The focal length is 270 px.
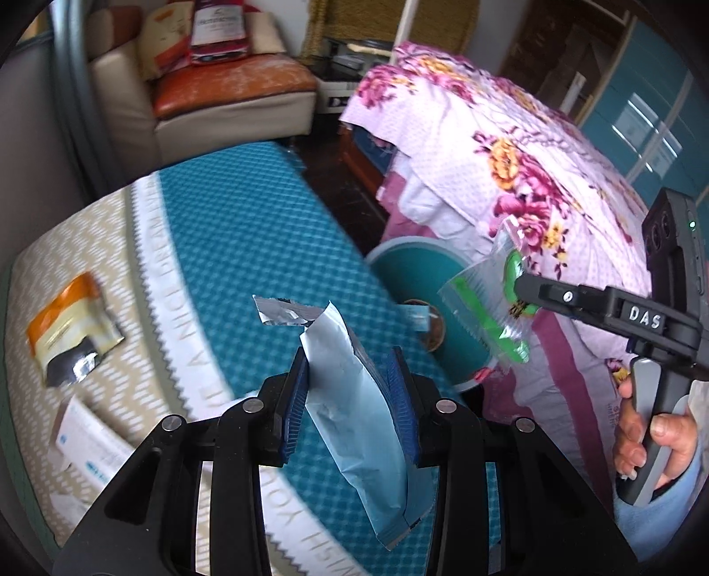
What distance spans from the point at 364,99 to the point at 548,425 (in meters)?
0.931

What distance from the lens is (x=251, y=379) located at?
21.6cm

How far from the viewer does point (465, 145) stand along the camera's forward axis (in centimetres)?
43.6

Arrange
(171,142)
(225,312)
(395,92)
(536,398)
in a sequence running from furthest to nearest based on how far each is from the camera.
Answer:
(171,142) > (395,92) > (536,398) > (225,312)

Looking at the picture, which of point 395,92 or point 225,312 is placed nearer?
point 225,312

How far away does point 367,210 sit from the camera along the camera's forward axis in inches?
41.98

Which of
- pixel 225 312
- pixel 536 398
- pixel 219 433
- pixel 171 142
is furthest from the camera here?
pixel 171 142

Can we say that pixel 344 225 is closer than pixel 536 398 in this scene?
No

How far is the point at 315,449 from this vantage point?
19.6 cm

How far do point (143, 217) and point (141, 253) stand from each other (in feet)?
0.204

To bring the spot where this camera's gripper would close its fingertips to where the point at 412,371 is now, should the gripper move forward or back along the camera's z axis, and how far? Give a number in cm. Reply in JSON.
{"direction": "forward", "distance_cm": 11.5}

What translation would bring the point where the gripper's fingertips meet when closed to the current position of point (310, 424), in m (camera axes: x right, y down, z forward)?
(-0.030, 0.079, 0.076)

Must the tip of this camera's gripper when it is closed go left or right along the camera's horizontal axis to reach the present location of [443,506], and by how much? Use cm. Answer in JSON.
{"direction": "right", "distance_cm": 2.1}

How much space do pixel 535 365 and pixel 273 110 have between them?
116.4 centimetres

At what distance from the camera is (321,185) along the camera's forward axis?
1130 millimetres

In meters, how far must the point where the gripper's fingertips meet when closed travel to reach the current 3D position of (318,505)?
0.151

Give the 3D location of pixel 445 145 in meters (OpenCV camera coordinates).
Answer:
(0.197, -0.285, 0.466)

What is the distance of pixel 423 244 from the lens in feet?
1.350

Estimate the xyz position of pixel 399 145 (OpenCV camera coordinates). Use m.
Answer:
(0.124, -0.338, 0.571)

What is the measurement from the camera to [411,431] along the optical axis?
0.071 meters

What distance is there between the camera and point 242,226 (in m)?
0.294

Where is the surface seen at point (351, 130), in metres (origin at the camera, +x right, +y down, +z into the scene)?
(0.015, -0.493, 0.748)

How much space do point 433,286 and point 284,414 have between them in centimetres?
43.9

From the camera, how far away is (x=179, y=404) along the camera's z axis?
7.45 inches

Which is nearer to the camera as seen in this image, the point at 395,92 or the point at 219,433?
the point at 219,433

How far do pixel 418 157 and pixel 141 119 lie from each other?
91.2cm

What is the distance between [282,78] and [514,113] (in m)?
0.821
